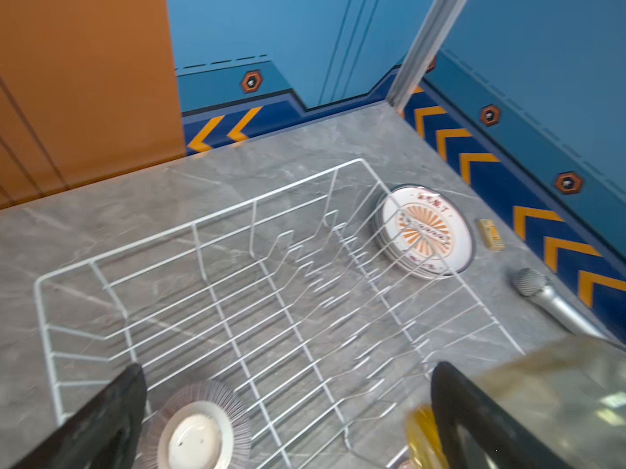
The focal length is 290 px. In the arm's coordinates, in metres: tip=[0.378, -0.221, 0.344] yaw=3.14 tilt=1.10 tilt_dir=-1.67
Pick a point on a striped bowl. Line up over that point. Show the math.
Striped bowl: pixel (194, 436)
Spot straight below the gripper: (236, 423)
Offset right in the image ≈ -0.039 m
Offset up in the image ≈ -0.011 m
Image right, in the arm's axes = (cos(yaw), sin(yaw)) = (cos(3.14), sin(3.14)) = (-1.000, 0.002)
Image up, in the arm's axes = (-sin(yaw), cos(yaw)) = (-0.002, -1.000)
Move = offset right × image right + offset up × image up = -0.039 × (-1.000, 0.002) + (-0.011) × (-0.002, -1.000) = (0.039, 0.011) m
Goal = tip + move = (0.378, -0.221) + (0.039, 0.011) = (0.417, -0.210) m
Length of the move = √(0.039² + 0.011²) = 0.041 m
Lined up before moving (within 0.02 m)? 0.041 ≥ 0.02, so no
